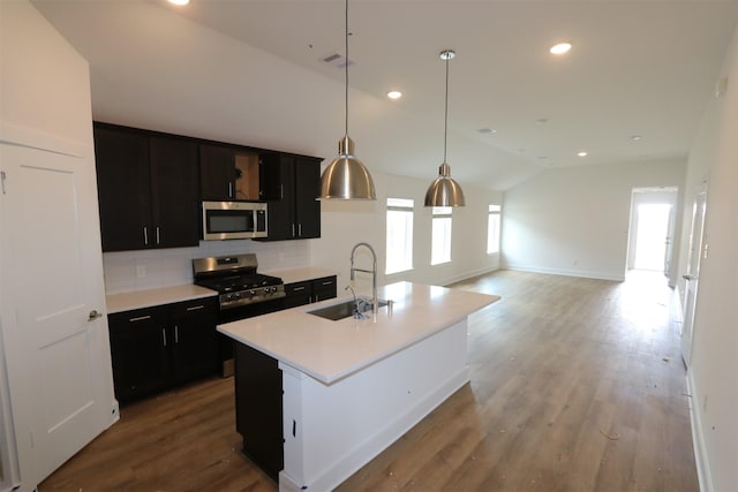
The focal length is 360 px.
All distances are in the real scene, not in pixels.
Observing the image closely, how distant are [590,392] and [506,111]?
311 centimetres

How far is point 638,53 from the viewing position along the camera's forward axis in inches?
107

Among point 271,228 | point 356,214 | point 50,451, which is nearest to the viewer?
point 50,451

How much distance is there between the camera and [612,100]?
384cm

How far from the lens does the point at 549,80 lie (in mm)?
3244

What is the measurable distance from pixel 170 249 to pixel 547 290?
23.2ft

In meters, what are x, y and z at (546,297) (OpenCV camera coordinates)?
(3.45, 1.01, 6.98)

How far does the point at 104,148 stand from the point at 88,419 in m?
2.08

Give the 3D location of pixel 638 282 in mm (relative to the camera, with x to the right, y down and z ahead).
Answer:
(6472, 887, 8602)

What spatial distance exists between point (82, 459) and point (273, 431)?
139cm

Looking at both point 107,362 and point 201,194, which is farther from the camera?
point 201,194

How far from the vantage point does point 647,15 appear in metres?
2.20

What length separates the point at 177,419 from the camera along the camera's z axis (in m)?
2.83

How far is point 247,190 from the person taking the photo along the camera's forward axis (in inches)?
167

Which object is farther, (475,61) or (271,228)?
(271,228)

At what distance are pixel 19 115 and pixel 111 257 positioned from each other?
1655 mm

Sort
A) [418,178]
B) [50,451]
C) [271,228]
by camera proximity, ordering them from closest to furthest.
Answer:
[50,451] < [271,228] < [418,178]

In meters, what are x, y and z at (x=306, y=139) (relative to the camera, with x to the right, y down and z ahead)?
(-0.75, -1.27, 4.29)

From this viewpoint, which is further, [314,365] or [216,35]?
[216,35]

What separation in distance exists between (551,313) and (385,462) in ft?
15.0

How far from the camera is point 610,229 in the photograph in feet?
28.8

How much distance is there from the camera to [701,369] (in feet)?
9.16

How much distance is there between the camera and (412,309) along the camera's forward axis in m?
2.77
